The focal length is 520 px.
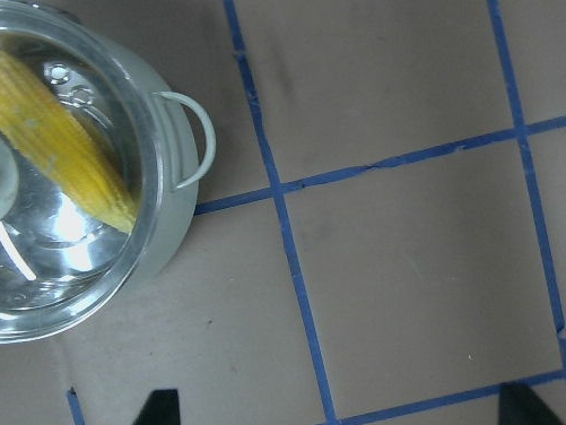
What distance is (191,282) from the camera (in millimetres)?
511

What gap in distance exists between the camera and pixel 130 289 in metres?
0.515

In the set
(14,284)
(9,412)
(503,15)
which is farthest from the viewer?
(9,412)

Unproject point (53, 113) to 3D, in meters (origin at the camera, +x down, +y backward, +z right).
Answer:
(-0.077, -0.413, -0.179)

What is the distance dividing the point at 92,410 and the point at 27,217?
0.207m

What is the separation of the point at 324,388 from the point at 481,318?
6.60 inches

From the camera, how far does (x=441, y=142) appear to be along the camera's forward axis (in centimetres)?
48.7

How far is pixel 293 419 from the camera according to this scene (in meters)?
0.520

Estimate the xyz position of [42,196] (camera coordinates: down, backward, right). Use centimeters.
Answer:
(-1.4, -46.0, -20.8)

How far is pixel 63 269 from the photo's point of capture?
1.498ft

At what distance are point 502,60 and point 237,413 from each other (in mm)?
424

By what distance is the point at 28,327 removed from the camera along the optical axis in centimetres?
39.2

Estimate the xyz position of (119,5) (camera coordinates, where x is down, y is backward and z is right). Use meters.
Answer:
(-0.193, -0.488, -0.152)

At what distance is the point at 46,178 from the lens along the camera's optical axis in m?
0.453

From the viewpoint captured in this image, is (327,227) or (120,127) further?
(327,227)

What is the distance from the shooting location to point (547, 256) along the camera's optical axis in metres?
0.493

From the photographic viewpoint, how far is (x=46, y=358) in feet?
1.727

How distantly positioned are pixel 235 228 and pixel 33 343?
0.759 ft

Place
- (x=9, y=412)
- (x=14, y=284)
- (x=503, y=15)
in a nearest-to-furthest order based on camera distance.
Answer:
(x=14, y=284) → (x=503, y=15) → (x=9, y=412)

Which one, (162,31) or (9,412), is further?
(9,412)

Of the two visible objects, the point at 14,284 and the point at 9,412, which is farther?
the point at 9,412

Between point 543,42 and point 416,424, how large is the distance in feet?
1.267

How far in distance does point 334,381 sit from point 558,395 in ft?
0.724
